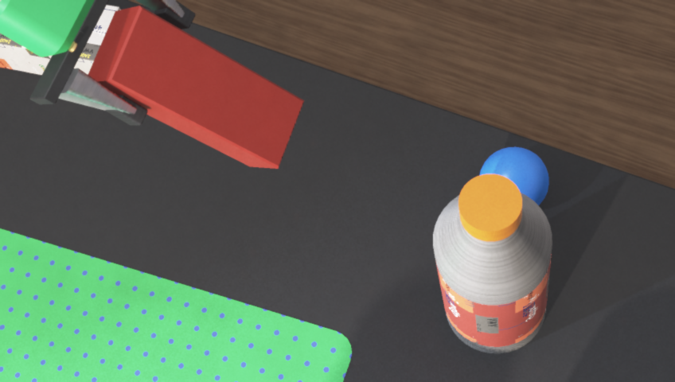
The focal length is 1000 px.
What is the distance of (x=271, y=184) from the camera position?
674mm

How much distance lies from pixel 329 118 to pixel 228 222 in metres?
0.100

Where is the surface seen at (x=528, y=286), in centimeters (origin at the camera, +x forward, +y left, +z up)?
(50.8, -9.6, -4.9)

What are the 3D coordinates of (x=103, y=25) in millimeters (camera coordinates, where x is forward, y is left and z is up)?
(703, 164, 116)

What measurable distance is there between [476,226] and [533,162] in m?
0.150

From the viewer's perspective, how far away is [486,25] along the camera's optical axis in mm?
1417

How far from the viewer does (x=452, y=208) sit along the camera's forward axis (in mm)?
514

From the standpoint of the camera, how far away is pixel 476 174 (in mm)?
654

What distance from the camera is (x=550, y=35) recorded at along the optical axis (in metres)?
1.394

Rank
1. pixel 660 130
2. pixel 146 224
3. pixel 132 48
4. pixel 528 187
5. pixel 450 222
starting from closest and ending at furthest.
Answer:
pixel 132 48, pixel 450 222, pixel 528 187, pixel 146 224, pixel 660 130

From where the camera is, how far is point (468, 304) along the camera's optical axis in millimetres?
529

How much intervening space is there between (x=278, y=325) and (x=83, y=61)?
23.3cm

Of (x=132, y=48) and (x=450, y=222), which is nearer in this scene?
(x=132, y=48)

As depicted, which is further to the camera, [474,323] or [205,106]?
[474,323]

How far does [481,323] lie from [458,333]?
0.052 metres

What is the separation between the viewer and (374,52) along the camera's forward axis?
1.428 meters

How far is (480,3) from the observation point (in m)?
1.434

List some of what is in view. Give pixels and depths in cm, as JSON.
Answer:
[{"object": "bottle", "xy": [493, 264], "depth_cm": 49.4}, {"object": "block", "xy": [196, 88], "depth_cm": 48.7}]
